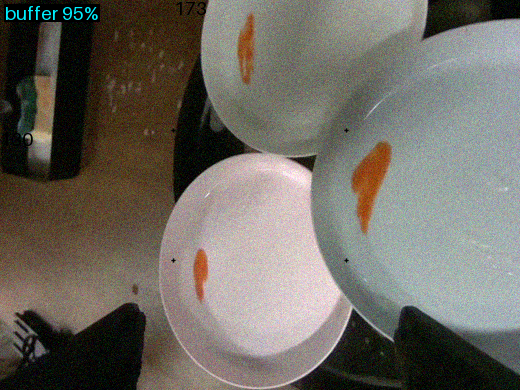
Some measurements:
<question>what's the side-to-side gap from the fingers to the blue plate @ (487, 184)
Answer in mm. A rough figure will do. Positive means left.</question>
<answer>-132</answer>
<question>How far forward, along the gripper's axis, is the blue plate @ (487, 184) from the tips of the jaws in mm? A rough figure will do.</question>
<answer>123</answer>
